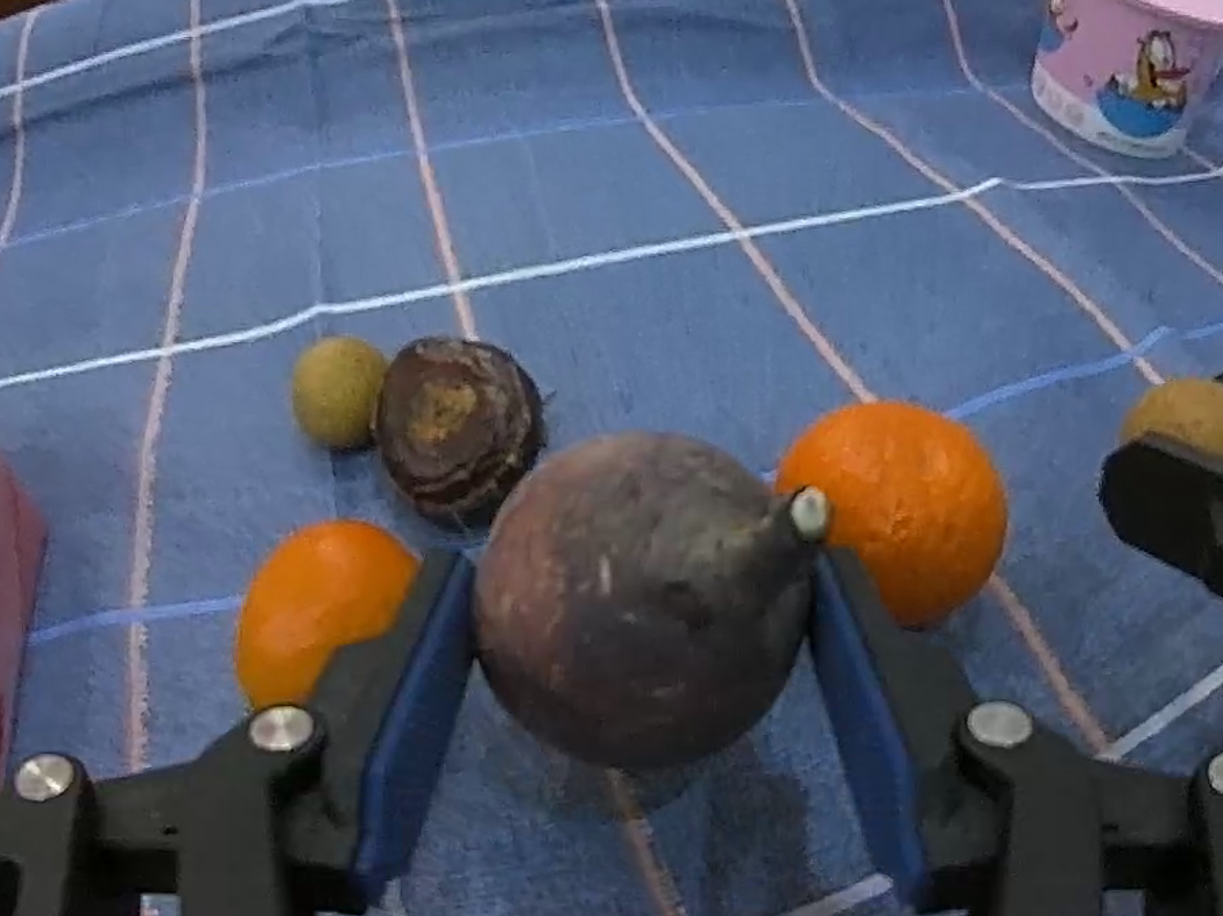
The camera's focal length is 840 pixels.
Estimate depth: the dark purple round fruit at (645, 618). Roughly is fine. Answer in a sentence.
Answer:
From where the picture was taken, the dark purple round fruit at (645, 618) is about 10 cm away.
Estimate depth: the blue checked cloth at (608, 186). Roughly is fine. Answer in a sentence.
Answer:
From where the picture was taken, the blue checked cloth at (608, 186) is about 28 cm away.
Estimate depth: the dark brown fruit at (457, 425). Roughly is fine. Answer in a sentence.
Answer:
From where the picture was taken, the dark brown fruit at (457, 425) is about 17 cm away.
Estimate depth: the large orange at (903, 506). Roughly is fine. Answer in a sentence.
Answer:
From where the picture was taken, the large orange at (903, 506) is about 14 cm away.
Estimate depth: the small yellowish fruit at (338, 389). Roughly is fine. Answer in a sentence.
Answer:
From where the picture was taken, the small yellowish fruit at (338, 389) is about 18 cm away.
